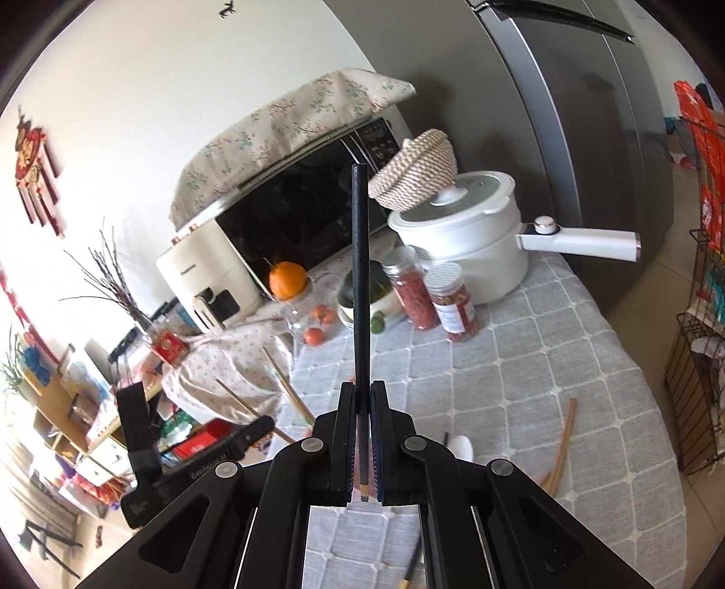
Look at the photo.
How far is the point at 482,347 away from the black chopstick located at 360,281? about 354 mm
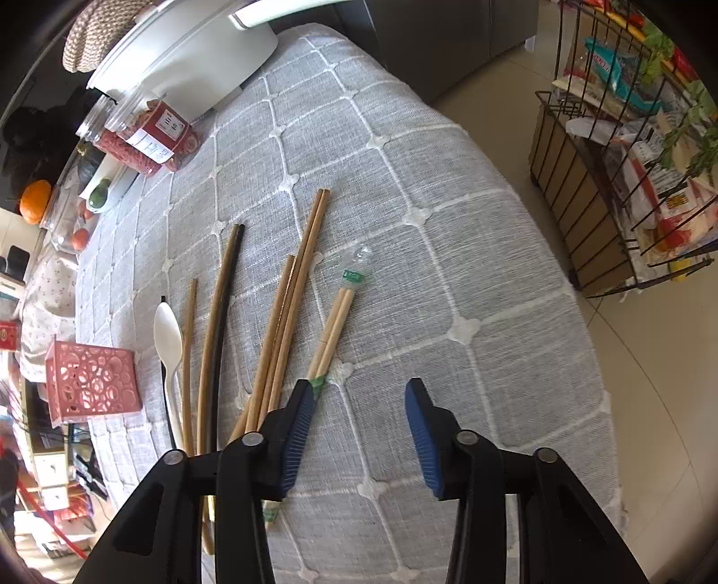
How far is the wrapped chopsticks located at 332,333 away from the point at 553,391? about 126 mm
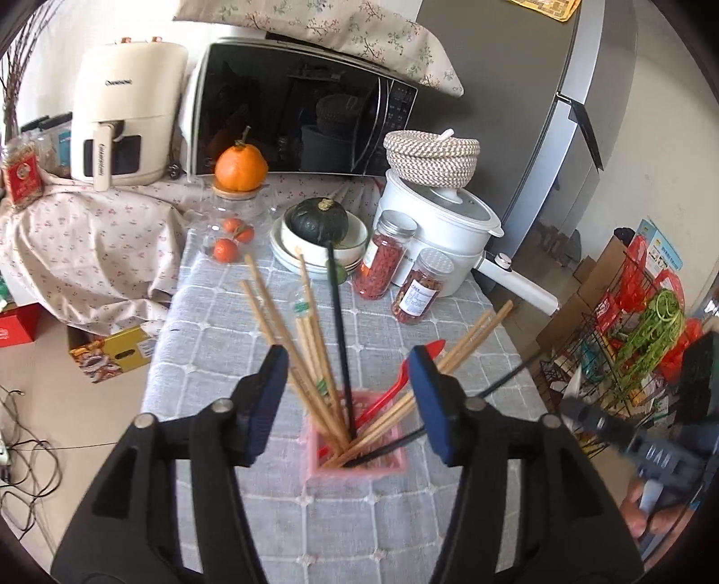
How far is the grey checked tablecloth located at 217,329 away from the point at 307,334? about 202 mm
